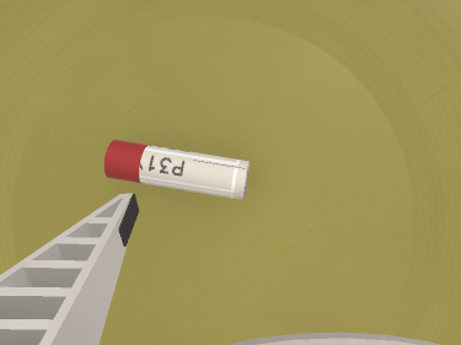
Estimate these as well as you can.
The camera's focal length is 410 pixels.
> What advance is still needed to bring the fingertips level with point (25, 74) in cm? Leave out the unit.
4.4
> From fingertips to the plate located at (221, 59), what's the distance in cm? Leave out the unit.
6.5
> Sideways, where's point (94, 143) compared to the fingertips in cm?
7.8 left
